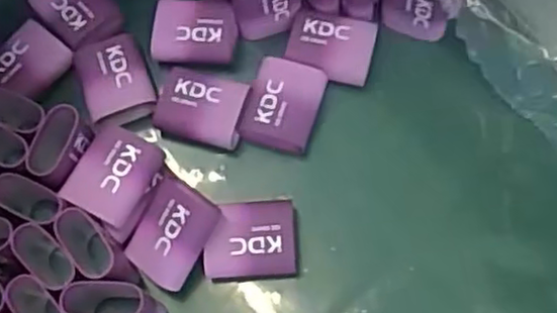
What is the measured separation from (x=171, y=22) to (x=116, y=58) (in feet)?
0.109

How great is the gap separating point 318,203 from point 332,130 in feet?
0.124

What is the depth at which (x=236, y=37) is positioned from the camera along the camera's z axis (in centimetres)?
35.8

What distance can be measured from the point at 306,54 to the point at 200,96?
5.7 centimetres

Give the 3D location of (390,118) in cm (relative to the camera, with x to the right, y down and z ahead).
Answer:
(5.7, -1.9, 35.2)

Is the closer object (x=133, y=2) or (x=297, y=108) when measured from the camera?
(x=297, y=108)

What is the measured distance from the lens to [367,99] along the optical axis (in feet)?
1.162

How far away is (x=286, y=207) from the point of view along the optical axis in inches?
12.78

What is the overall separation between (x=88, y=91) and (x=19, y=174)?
0.195 feet

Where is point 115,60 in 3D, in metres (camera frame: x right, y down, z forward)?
(-0.082, -0.049, 0.352)

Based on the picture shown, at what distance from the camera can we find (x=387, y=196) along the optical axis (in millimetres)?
346

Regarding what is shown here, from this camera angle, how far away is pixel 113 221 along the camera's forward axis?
0.314 m

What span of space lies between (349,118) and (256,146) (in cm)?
5.0

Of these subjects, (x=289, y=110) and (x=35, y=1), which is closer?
(x=289, y=110)

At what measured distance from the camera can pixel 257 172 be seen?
0.353 meters

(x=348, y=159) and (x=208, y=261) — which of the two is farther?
(x=348, y=159)

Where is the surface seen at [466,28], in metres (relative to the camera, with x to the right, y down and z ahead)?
(0.089, -0.061, 0.326)

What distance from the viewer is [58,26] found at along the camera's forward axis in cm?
36.4

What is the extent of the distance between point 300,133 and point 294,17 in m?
0.065

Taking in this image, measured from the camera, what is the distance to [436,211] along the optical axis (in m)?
0.341

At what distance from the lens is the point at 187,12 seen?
360mm
